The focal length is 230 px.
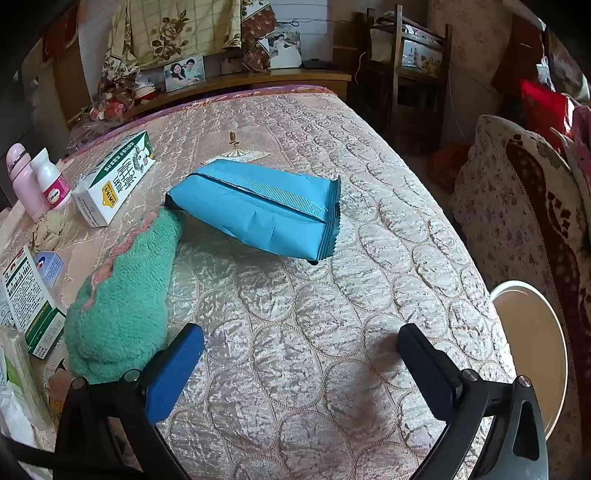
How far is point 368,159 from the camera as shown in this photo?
219 mm

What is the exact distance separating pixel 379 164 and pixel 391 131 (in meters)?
1.085

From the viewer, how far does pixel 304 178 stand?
15.3cm

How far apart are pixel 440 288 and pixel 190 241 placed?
0.574 feet

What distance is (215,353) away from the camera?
0.352ft

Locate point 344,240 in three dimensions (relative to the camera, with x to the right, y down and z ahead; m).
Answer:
(0.032, -0.015, 0.151)

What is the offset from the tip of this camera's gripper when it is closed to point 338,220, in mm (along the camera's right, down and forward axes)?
(23, -61, 4)

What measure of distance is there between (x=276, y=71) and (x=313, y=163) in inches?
50.53

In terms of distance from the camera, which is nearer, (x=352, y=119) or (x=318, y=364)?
(x=318, y=364)

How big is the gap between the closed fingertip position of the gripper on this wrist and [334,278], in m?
0.034

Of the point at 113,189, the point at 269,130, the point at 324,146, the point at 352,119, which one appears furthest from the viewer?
the point at 352,119

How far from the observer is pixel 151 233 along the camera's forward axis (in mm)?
106

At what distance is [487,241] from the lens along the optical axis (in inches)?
22.64

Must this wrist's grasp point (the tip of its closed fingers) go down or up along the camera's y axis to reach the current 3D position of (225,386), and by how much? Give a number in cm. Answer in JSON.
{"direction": "down", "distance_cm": 2.5}

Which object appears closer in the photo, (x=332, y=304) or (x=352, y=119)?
(x=332, y=304)

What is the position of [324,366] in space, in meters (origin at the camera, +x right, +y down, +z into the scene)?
(0.014, 0.051, 0.104)

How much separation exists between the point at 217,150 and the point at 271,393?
10.12 inches

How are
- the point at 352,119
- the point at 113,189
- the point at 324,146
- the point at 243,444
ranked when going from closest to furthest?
the point at 243,444 → the point at 113,189 → the point at 324,146 → the point at 352,119

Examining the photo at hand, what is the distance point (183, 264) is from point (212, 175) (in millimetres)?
63

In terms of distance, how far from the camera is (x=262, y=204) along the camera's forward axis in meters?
0.132

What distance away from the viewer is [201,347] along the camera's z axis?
105 millimetres

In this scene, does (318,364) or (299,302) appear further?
(299,302)

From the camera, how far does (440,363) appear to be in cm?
6.8

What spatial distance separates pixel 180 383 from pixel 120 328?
35 millimetres

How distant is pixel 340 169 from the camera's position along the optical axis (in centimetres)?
20.5

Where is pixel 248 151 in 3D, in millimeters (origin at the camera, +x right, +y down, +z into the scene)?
(-55, -125, 232)

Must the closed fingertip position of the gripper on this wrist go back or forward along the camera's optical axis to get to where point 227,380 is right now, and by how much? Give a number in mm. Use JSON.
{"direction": "back", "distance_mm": 30}
